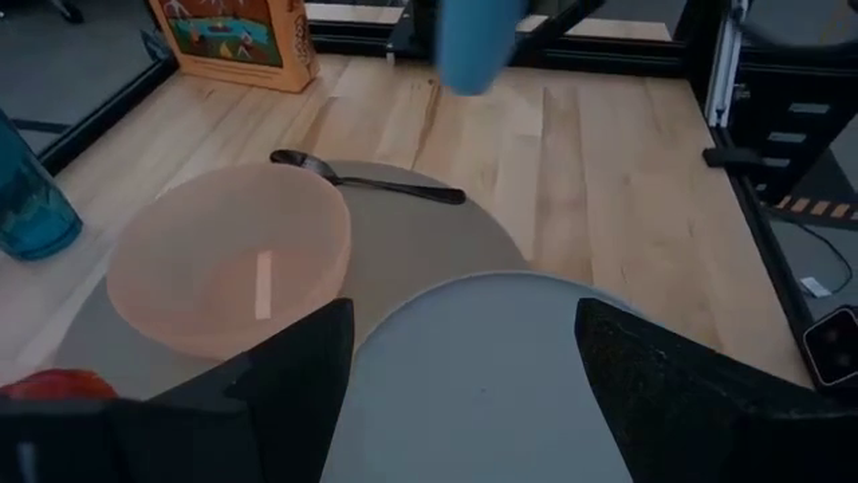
The camera's distance to the pink bowl at column 231, row 259 comes out to 38.7 centimeters.
To bring the tool in line with the pink bowl at column 231, row 259, nudge it left.
